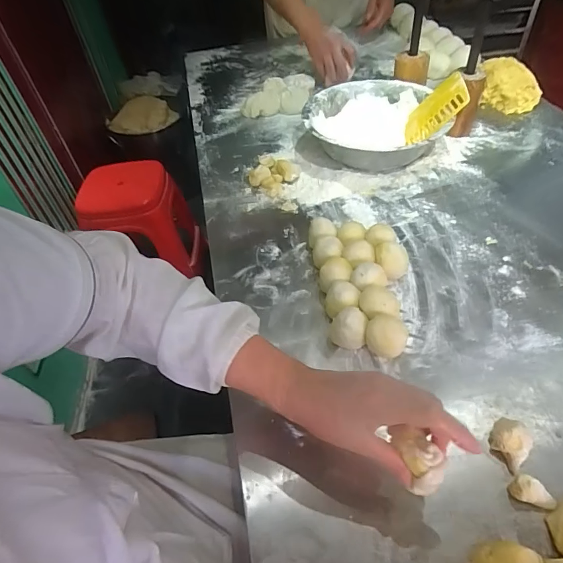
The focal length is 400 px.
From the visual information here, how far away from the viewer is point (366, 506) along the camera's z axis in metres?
0.401

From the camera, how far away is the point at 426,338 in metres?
0.513

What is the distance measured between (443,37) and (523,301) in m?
0.861

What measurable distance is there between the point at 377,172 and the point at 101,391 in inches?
48.03

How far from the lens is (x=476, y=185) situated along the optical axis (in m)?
0.718

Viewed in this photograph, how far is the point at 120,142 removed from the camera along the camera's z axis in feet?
6.320

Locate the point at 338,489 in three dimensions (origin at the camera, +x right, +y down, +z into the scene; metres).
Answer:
(0.060, 0.216, 0.414)

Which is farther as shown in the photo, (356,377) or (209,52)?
(209,52)

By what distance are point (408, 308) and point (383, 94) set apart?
541mm

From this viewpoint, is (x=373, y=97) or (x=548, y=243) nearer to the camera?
(x=548, y=243)

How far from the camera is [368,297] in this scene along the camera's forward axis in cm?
51.6

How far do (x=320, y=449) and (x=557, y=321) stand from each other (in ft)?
1.149

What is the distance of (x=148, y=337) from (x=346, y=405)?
0.198 m

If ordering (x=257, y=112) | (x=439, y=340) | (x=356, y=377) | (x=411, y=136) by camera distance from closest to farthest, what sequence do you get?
(x=356, y=377)
(x=439, y=340)
(x=411, y=136)
(x=257, y=112)

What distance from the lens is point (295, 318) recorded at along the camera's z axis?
55.6 centimetres

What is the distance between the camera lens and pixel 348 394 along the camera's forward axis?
34.9 centimetres

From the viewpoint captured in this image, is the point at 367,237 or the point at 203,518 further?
the point at 367,237

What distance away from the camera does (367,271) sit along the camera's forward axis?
53.4 cm

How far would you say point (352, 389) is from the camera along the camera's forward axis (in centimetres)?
35.2

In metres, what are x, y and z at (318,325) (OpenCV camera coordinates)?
(0.051, 0.060, 0.541)

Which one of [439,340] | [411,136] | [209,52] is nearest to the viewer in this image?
[439,340]

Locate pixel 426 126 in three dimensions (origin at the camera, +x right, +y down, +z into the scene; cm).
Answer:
(28.4, -30.2, 77.5)

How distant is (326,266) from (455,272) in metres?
0.193
